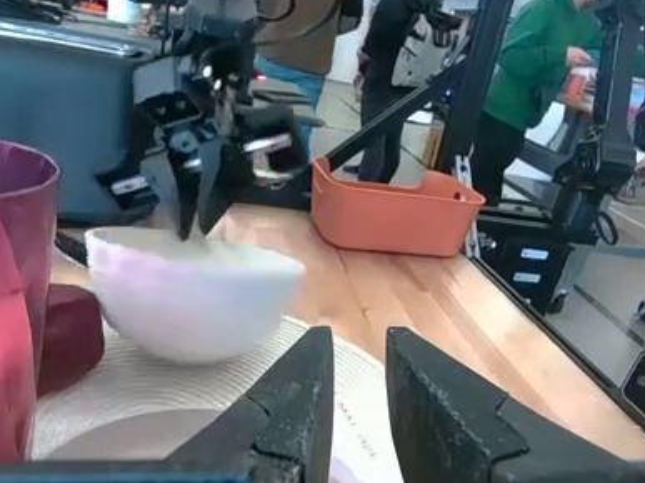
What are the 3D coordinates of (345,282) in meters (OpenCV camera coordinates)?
(0.023, 0.042, 0.553)

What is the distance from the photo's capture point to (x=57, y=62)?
1.631 ft

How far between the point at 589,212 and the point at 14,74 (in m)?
0.799

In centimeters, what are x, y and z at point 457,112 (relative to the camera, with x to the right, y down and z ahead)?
(18.6, -17.8, 75.4)

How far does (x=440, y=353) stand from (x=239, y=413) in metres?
0.039

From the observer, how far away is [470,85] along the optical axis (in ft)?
2.434

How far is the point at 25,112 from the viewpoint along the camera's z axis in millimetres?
497

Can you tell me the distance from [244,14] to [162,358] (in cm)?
29.6

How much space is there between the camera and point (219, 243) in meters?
0.442

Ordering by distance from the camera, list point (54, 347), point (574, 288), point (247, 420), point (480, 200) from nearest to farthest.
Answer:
point (247, 420) < point (54, 347) < point (480, 200) < point (574, 288)

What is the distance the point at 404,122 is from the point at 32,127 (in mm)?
474

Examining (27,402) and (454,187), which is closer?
(27,402)

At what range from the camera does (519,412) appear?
69mm

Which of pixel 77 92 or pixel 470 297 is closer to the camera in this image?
pixel 77 92

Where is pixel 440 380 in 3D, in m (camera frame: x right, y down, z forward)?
(0.017, 0.021, 0.080)

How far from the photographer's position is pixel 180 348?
32.9 centimetres

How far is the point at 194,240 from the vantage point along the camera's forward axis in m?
0.438

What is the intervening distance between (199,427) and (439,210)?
414 mm

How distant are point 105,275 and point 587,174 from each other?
2.438 feet

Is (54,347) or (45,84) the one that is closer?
(54,347)

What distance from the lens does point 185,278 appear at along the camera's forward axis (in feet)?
0.998

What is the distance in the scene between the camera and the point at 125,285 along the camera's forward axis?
310mm

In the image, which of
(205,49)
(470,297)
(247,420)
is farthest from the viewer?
(470,297)
